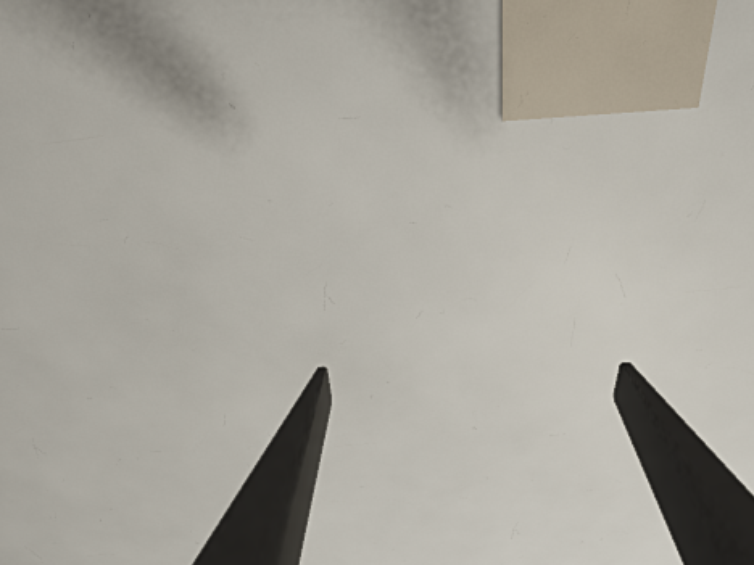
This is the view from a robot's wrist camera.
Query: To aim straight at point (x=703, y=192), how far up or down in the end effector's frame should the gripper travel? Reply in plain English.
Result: In the gripper frame, the vertical correction needed to align with point (x=703, y=192) is 22 mm up.
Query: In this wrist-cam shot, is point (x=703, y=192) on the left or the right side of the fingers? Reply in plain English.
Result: To line up with point (x=703, y=192), the gripper must shift right.
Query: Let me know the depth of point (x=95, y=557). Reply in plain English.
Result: The image puts point (x=95, y=557) at a depth of 275 mm.
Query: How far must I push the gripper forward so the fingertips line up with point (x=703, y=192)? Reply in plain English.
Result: The forward distance from the fingertips along the tool axis to point (x=703, y=192) is 69 mm.
